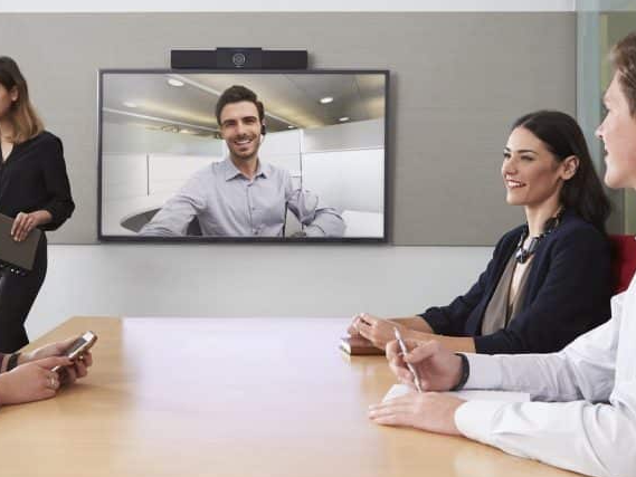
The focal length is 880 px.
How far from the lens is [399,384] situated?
6.00 feet

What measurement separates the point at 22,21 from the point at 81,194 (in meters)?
1.04

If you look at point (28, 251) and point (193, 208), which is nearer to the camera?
point (28, 251)

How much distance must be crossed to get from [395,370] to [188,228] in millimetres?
3354

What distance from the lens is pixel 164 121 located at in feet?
16.1

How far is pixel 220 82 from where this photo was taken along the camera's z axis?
16.2ft

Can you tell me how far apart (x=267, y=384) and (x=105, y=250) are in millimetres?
3318

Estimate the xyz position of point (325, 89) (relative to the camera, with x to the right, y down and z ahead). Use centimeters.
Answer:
(4, -84, 496)

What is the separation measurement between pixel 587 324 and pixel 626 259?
0.72ft

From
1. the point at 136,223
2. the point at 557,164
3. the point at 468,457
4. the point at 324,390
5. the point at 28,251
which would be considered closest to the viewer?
the point at 468,457

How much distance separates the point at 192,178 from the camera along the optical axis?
4964 mm

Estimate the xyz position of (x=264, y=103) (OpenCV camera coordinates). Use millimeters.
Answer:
(-303, -763, 4945)

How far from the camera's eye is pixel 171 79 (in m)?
4.89

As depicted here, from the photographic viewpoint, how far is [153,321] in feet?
8.79

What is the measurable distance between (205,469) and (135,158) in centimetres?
383

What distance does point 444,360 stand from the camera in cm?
172

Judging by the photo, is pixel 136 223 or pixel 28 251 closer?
pixel 28 251

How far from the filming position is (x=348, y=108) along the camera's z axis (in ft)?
16.3

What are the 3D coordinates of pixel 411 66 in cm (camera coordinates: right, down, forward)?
(53, -98, 503)

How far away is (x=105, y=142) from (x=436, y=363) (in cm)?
355

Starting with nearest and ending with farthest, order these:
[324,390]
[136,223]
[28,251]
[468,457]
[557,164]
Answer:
1. [468,457]
2. [324,390]
3. [557,164]
4. [28,251]
5. [136,223]

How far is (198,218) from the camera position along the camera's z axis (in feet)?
16.3

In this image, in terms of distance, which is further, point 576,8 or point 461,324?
point 576,8
